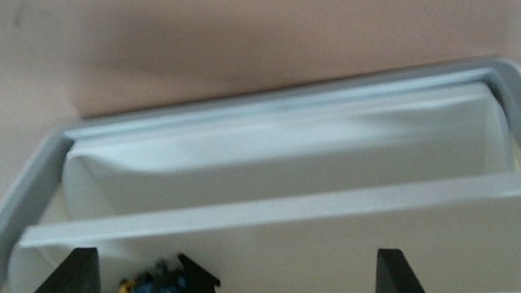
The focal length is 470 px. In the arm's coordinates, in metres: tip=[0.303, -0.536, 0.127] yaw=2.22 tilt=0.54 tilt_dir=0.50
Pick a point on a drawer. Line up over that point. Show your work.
Drawer: pixel (288, 208)
Where the gripper would land: (268, 67)
Offset right in the image ≈ 0.015 m
Offset up in the image ≈ -0.023 m
Image right, in the arm's axes = (cos(yaw), sin(yaw)) = (cos(2.22), sin(2.22)) = (-0.605, 0.797)
Image up, in the arm's axes = (-sin(yaw), cos(yaw)) = (-0.797, -0.605)
Move = offset right × image right + offset up × image up = 0.015 × (-0.605, 0.797) + (-0.023) × (-0.797, -0.605) = (0.009, 0.026) m
Target = tip + move = (0.303, -0.536) + (0.009, 0.026) = (0.312, -0.510) m
Length of the move = √(0.009² + 0.026²) = 0.028 m
Already lined up (within 0.02 m)? 0.028 ≥ 0.02, so no
